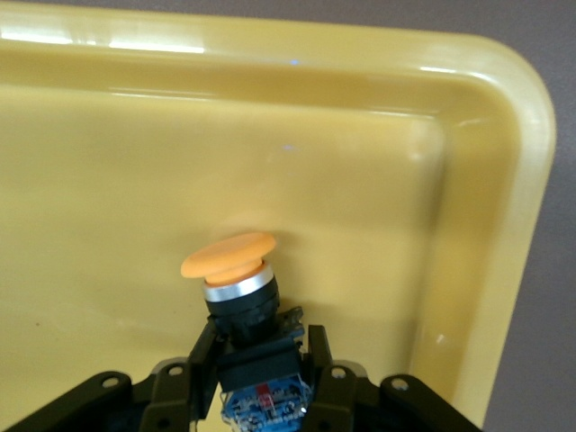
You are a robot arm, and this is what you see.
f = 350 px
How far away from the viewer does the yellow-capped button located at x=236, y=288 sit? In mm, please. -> Looks like 131 millimetres.
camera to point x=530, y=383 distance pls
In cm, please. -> It's 17.2 centimetres away.
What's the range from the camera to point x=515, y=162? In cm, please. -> 12.2 centimetres.
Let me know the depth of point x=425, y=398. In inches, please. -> The camera is 4.0 inches from point x=425, y=398.
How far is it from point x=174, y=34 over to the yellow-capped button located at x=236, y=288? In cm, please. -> I get 9.1 centimetres.
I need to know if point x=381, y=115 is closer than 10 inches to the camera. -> yes
